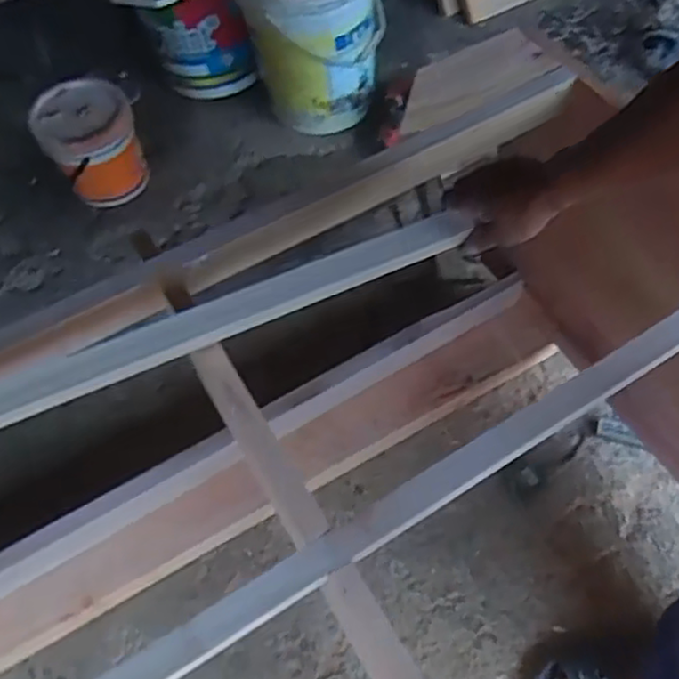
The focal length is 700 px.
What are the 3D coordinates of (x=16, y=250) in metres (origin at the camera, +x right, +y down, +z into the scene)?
(-0.677, -0.186, 1.542)

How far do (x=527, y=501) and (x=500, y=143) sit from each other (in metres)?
0.63

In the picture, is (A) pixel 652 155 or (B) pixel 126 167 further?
(B) pixel 126 167

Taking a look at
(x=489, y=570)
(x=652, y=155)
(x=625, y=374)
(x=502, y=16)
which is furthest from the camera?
(x=502, y=16)

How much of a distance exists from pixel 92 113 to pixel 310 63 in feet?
1.51

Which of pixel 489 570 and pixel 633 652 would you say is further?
pixel 489 570

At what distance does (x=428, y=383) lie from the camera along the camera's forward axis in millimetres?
1264

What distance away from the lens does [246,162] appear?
1.68 meters

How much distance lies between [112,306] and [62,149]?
81.6 cm

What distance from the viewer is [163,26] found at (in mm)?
1568

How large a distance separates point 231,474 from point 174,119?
910mm

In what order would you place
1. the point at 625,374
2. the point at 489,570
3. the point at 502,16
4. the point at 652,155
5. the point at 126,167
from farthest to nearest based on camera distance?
the point at 502,16 → the point at 126,167 → the point at 489,570 → the point at 625,374 → the point at 652,155

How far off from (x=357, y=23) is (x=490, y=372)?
2.655ft

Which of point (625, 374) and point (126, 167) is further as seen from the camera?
point (126, 167)

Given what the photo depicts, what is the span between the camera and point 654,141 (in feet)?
1.68

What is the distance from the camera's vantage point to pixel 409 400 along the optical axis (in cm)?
124.9

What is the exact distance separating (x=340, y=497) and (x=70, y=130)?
901 mm

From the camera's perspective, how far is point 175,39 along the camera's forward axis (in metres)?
1.62

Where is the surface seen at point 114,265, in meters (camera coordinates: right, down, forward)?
(-0.475, -0.156, 1.534)

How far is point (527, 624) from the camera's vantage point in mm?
1090

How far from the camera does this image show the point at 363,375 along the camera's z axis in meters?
1.21

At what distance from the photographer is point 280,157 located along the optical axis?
1668 mm

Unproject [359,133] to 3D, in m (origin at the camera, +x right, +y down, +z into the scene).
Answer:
(0.051, -0.485, 1.653)
